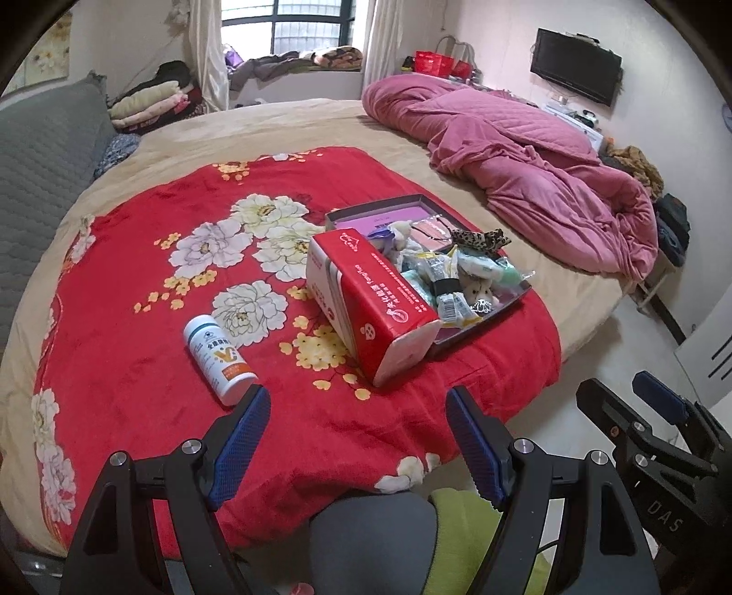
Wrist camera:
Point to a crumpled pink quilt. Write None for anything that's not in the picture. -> (525, 169)
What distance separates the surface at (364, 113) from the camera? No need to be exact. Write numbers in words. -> One hundred twenty centimetres.
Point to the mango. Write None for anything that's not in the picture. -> None
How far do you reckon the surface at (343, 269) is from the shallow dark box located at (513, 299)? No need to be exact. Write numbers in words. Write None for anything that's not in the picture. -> Twenty-six centimetres.
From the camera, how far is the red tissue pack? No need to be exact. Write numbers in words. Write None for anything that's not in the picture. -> Twenty-eight centimetres.
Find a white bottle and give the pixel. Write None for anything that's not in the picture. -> (216, 357)
